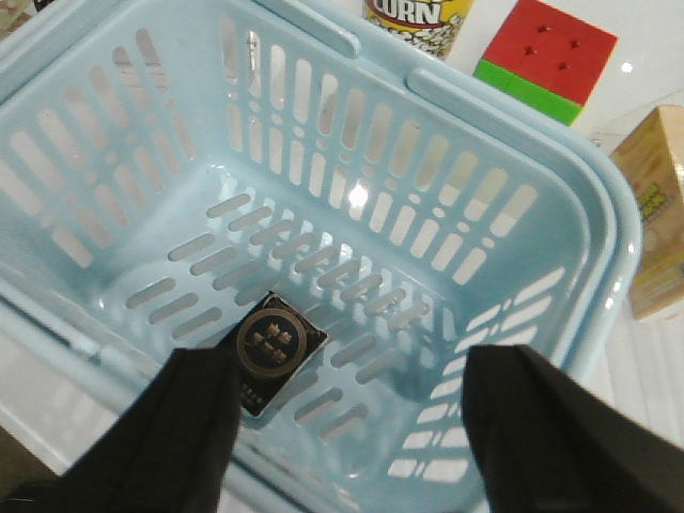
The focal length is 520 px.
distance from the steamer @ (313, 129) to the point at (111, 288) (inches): No steamer in view.
small dark packet pixel: (273, 346)
red-green cube position in the image: (545, 55)
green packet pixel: Not visible.
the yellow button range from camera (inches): Not in this picture.
beige box pixel: (657, 204)
viewer distance to the point at (650, 53) (inches): 22
